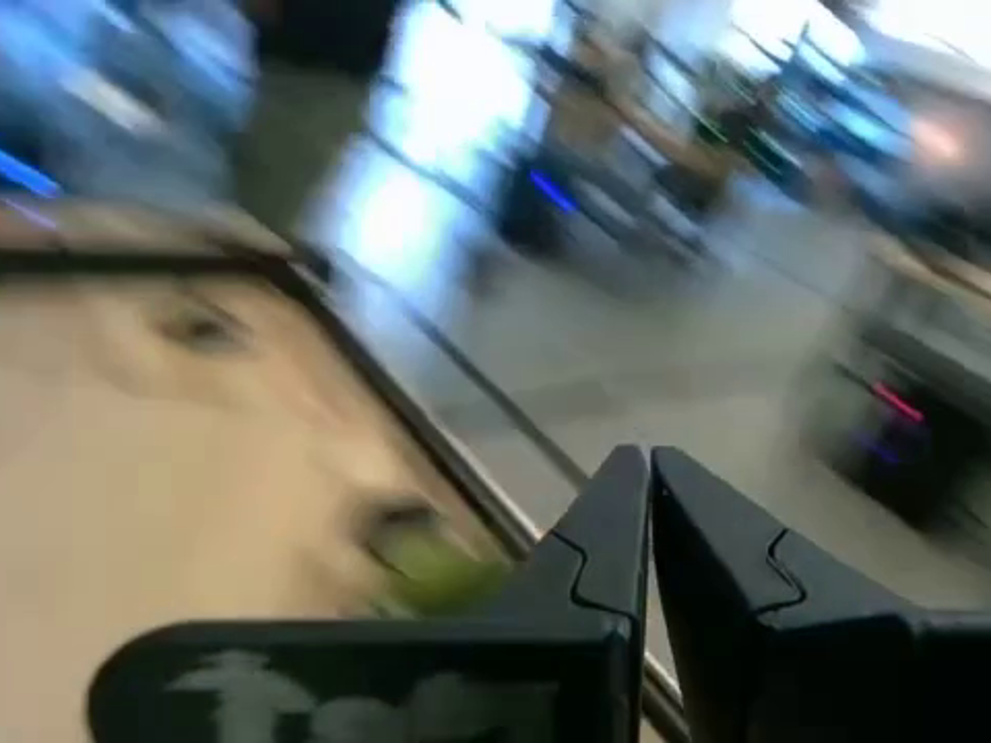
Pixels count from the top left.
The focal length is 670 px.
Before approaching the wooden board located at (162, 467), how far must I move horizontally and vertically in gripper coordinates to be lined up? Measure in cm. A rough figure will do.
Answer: 29 centimeters left and 15 centimeters down
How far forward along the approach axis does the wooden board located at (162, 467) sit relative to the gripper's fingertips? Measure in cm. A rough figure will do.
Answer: 28 centimeters
